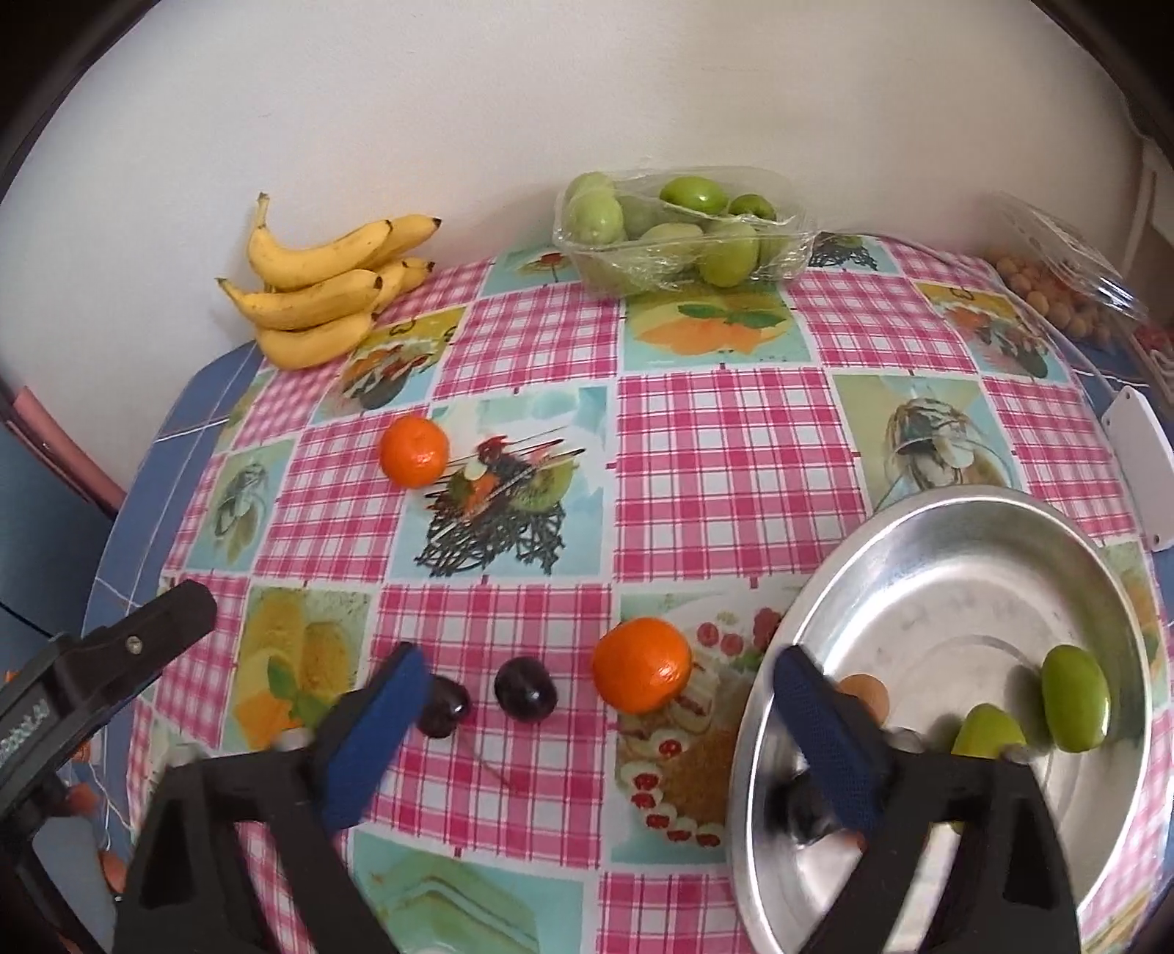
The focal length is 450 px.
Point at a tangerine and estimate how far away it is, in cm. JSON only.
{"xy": [642, 664], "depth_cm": 14.6}
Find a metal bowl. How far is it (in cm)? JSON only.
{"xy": [952, 594], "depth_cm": 15.6}
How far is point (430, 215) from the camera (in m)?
0.34
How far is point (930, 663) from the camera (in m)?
0.15
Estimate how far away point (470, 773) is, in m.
0.17
